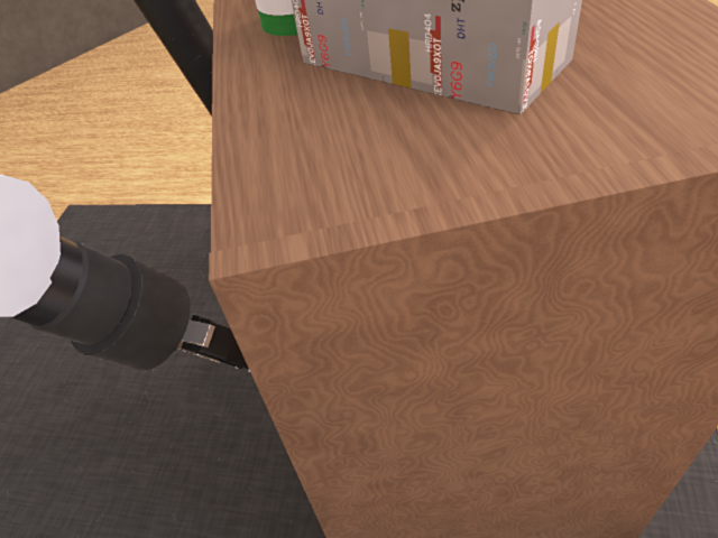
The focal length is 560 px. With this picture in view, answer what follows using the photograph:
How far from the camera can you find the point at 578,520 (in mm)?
539

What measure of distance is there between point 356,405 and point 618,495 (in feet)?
1.05

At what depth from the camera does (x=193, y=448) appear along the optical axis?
743 millimetres

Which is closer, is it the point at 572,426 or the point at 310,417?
the point at 310,417

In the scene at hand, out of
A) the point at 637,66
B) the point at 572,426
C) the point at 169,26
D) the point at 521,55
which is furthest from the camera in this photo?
the point at 169,26

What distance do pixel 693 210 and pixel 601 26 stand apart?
0.15 meters

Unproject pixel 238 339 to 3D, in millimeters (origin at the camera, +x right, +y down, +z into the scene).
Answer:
(-59, 34, 265)

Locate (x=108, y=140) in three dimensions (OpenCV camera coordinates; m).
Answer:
(-1.235, -0.631, 2.654)

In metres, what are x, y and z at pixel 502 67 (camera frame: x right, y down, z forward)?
(0.070, -0.100, 0.280)

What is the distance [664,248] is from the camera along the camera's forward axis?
274 millimetres

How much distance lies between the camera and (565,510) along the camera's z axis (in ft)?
1.69

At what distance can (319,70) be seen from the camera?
35.5 cm

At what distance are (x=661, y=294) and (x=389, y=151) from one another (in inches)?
6.31

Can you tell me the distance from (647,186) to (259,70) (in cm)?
24.5

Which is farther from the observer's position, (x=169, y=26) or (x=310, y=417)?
(x=169, y=26)

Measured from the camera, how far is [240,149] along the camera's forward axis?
0.30 m

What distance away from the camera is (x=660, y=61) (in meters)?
0.31

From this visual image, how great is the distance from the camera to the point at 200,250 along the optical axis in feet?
3.35

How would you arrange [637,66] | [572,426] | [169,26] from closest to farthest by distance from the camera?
[637,66], [572,426], [169,26]

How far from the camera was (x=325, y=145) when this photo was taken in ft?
0.97

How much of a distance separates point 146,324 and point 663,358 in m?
0.34

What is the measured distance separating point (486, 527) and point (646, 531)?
0.755 ft
